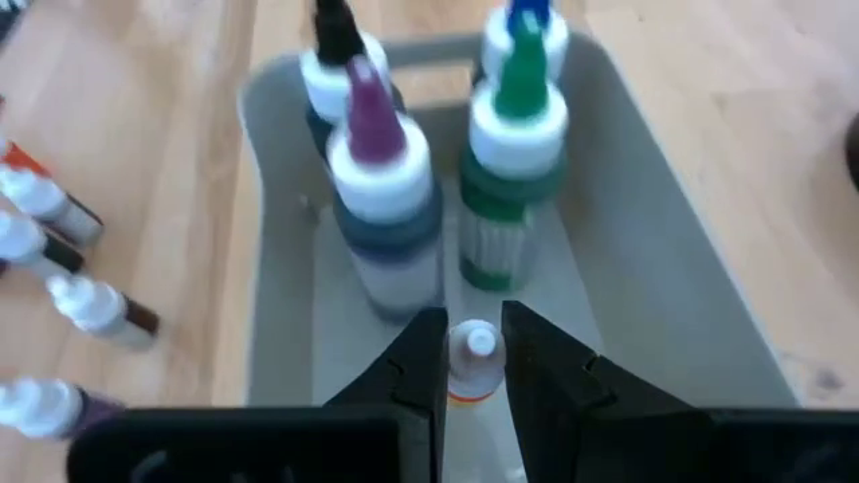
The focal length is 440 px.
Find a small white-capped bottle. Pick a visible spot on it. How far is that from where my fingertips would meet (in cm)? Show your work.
Where the fingertips would meet: pixel (473, 318), depth: about 10.9 cm
Small white-capped bottle: pixel (105, 314), depth: about 17.0 cm
Ahead = object depth - fingertip depth = 17.0 - 10.9 = 6.1 cm
Right of the fingertips: about -13.9 cm
Down from the fingertips: about 0.9 cm
Straight-line distance = sqrt(ahead^2 + right^2 + down^2) = sqrt(6.1^2 + (-13.9)^2 + 0.9^2) = 15.2 cm
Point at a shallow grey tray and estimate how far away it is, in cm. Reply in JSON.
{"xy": [631, 286], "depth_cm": 16.0}
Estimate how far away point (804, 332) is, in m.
0.184
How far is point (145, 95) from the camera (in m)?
0.281
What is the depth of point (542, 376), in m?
0.074
